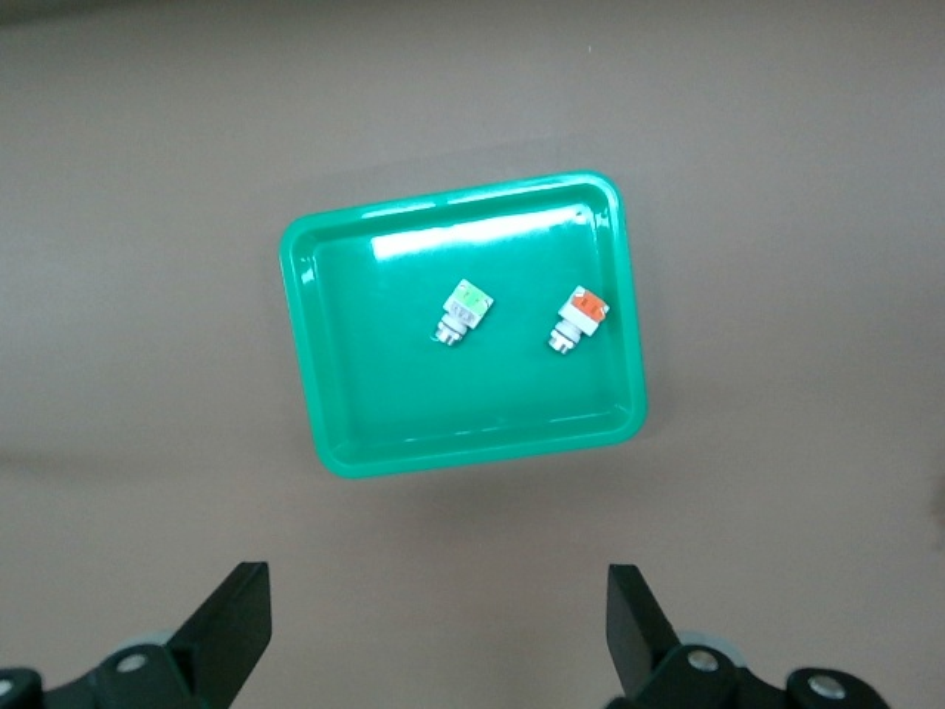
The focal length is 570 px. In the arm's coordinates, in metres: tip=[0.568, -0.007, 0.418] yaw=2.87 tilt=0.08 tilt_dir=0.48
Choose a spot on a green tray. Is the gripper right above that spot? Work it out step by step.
Green tray: at (384, 399)
Where the gripper would land: (492, 360)
Offset right in the image ≈ -0.115 m
Offset up in the image ≈ -0.039 m
Image right, in the arm's axes = (cos(yaw), sin(yaw)) = (cos(2.87), sin(2.87)) = (-0.963, 0.268)
Image up, in the arm's axes = (-sin(yaw), cos(yaw)) = (-0.268, -0.963)
Move = offset right · image right + offset up · image up = -0.115 · (-0.963, 0.268) + (-0.039) · (-0.268, -0.963) = (0.121, 0.007) m
Goal = tip + move = (0.568, -0.007) + (0.121, 0.007) = (0.689, 0.000) m
Distance to move = √(0.121² + 0.007²) = 0.121 m
Lined up (within 0.02 m)? 0.121 ≥ 0.02, so no
